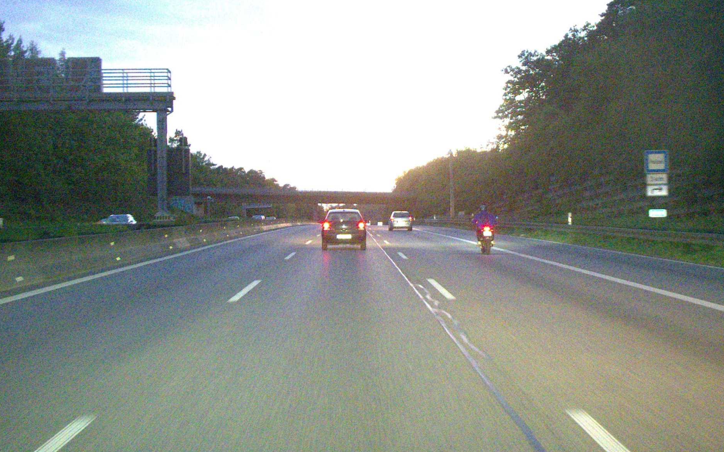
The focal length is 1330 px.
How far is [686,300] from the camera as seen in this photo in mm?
20751

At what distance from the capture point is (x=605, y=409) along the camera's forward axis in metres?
9.86

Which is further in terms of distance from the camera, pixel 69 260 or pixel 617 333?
pixel 69 260

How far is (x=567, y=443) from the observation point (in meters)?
8.48

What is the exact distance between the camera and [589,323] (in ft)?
55.7

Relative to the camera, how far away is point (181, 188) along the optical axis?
184ft

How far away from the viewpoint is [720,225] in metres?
43.3

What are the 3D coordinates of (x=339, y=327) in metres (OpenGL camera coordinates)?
(-0.28, -1.23, -16.23)

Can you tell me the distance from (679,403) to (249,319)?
8226 mm

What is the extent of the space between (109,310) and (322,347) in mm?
5876

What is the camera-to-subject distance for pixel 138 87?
2191 inches

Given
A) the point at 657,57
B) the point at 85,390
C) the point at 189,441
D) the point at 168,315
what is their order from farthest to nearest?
the point at 657,57
the point at 168,315
the point at 85,390
the point at 189,441

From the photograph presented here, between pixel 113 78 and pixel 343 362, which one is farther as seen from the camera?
pixel 113 78

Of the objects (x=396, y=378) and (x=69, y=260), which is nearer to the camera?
(x=396, y=378)

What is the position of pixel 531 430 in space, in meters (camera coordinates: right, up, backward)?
(1.13, -1.36, -8.89)

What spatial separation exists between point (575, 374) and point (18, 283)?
47.1 ft

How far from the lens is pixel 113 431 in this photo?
8.80 m

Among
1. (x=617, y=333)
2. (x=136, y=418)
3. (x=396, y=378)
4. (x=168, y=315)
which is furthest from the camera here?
(x=168, y=315)

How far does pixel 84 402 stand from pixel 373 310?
9158mm

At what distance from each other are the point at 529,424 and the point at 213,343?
19.1ft

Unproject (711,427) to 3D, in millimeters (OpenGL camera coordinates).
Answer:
(2372, -1358, -9011)

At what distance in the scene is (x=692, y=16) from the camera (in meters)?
60.9

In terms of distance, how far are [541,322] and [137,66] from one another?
40.9m
